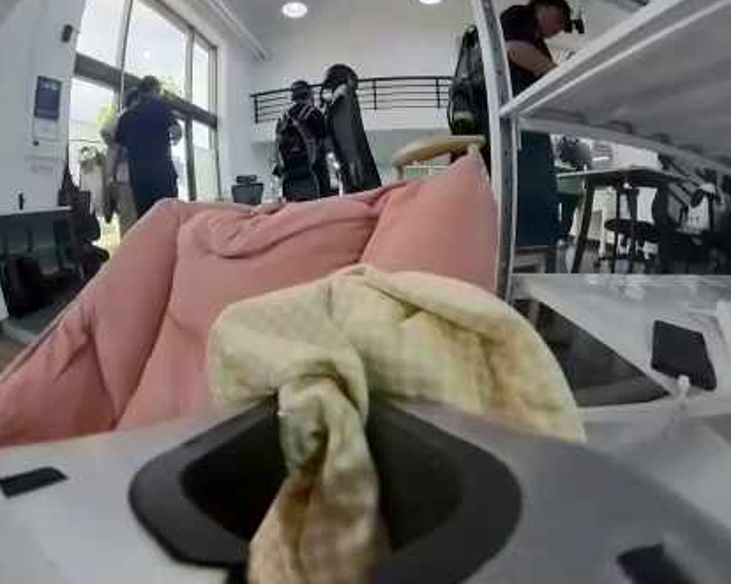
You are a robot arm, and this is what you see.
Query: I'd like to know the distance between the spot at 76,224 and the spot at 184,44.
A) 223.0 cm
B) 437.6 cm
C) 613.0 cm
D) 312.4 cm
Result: B)
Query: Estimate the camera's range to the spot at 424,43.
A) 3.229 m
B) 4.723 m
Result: B)
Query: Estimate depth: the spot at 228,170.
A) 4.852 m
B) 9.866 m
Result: A)
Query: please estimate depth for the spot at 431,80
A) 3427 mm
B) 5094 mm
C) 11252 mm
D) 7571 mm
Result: B)
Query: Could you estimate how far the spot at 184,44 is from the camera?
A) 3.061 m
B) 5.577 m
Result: A)
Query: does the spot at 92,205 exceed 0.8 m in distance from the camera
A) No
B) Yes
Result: B)
